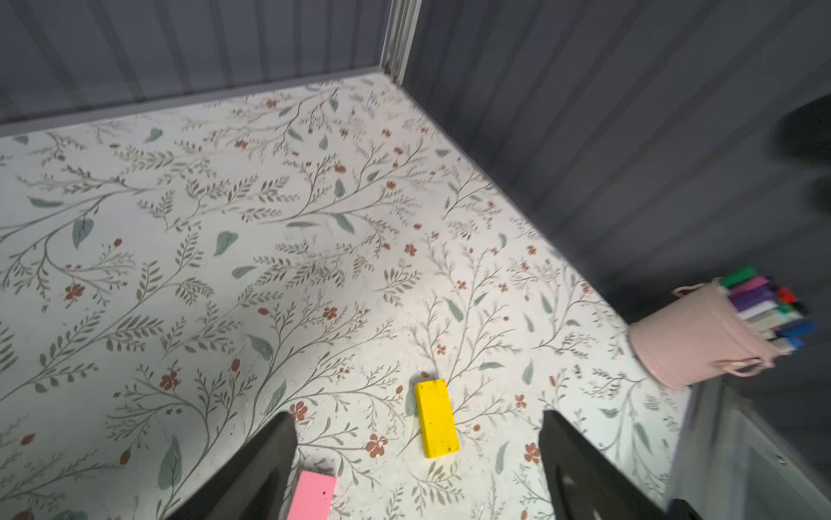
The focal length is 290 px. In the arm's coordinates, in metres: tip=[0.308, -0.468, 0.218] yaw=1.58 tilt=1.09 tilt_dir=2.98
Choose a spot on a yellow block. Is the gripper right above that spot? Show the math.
Yellow block: at (439, 437)
Spot straight below the gripper: (344, 454)
Gap right in the image ≈ 0.083 m
Gap up in the image ≈ 0.013 m
Image right, in the arm's axes = (cos(yaw), sin(yaw)) = (cos(1.58), sin(1.58)) = (-0.009, 1.000)
Image up, in the arm's axes = (-sin(yaw), cos(yaw)) = (-1.000, -0.009)
Move = gap right × image right + gap up × image up = 0.083 × (-0.009, 1.000) + 0.013 × (-1.000, -0.009) = (-0.014, 0.083) m
New position = tip + move = (0.308, -0.468) + (-0.014, 0.083) = (0.294, -0.385) m
Distance to move = √((-0.014)² + 0.083²) = 0.084 m
Lined up (within 0.02 m)? 0.084 ≥ 0.02, so no
